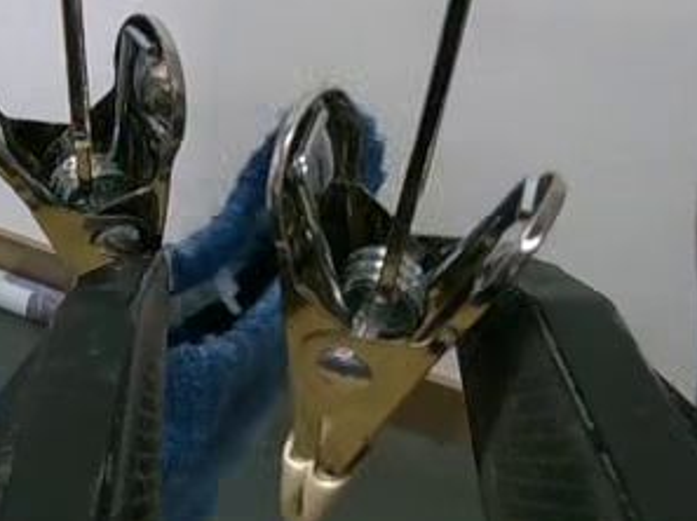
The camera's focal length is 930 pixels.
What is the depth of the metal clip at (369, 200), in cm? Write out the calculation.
True size ≈ 2.9 cm
Endpoints: (282, 130), (492, 299)
Apparent size = √((492 - 282)² + (299 - 130)²) = 270 px
Distance from the camera = focal length · true size / apparent size = 930 · 2.9 / 270 = 10.0 cm
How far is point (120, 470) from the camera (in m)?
0.068
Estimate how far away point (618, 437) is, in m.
0.068
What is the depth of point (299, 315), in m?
0.102
